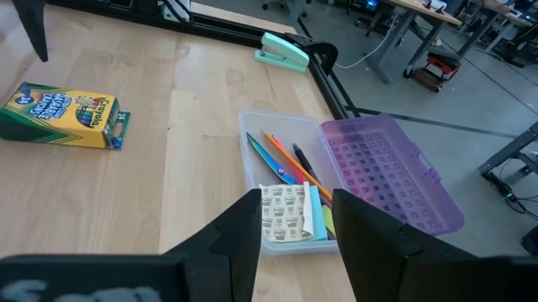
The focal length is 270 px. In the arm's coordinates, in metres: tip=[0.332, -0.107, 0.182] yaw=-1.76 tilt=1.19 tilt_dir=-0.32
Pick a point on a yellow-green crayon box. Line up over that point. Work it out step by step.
Yellow-green crayon box: at (49, 114)
Going straight down, the gripper lands: below the image
Gap right in the image ≈ -0.216 m
Gap up in the image ≈ 0.177 m
Image right, in the arm's axes = (cos(yaw), sin(yaw)) = (cos(-1.76), sin(-1.76)) = (-0.188, -0.982)
Image up, in the arm's axes = (-sin(yaw), cos(yaw)) = (0.982, -0.188)
Move = gap right · image right + gap up · image up = -0.216 · (-0.188, -0.982) + 0.177 · (0.982, -0.188) = (0.214, 0.179) m
New position = tip + move = (0.332, -0.107) + (0.214, 0.179) = (0.546, 0.072) m
Distance to move = √(0.214² + 0.179²) = 0.279 m
Lined up to begin with (within 0.02 m)? 0.279 ≥ 0.02, so no
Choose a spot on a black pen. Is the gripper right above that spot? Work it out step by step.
Black pen: at (299, 154)
Going straight down, the gripper lands: below the image
Gap right in the image ≈ 0.088 m
Gap up in the image ≈ 0.225 m
Image right, in the arm's axes = (cos(yaw), sin(yaw)) = (cos(-1.76), sin(-1.76)) = (-0.188, -0.982)
Image up, in the arm's axes = (-sin(yaw), cos(yaw)) = (0.982, -0.188)
Move = gap right · image right + gap up · image up = 0.088 · (-0.188, -0.982) + 0.225 · (0.982, -0.188) = (0.204, -0.129) m
New position = tip + move = (0.332, -0.107) + (0.204, -0.129) = (0.536, -0.236) m
Distance to move = √(0.204² + (-0.129)²) = 0.241 m
Lined up (within 0.02 m)? 0.241 ≥ 0.02, so no
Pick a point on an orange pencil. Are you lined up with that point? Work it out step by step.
Orange pencil: at (267, 137)
Going straight down, the gripper lands: below the image
Gap right in the image ≈ 0.039 m
Gap up in the image ≈ 0.247 m
Image right, in the arm's axes = (cos(yaw), sin(yaw)) = (cos(-1.76), sin(-1.76)) = (-0.188, -0.982)
Image up, in the arm's axes = (-sin(yaw), cos(yaw)) = (0.982, -0.188)
Move = gap right · image right + gap up · image up = 0.039 · (-0.188, -0.982) + 0.247 · (0.982, -0.188) = (0.235, -0.085) m
New position = tip + move = (0.332, -0.107) + (0.235, -0.085) = (0.567, -0.192) m
Distance to move = √(0.235² + (-0.085)²) = 0.250 m
Lined up (within 0.02 m)? 0.250 ≥ 0.02, so no
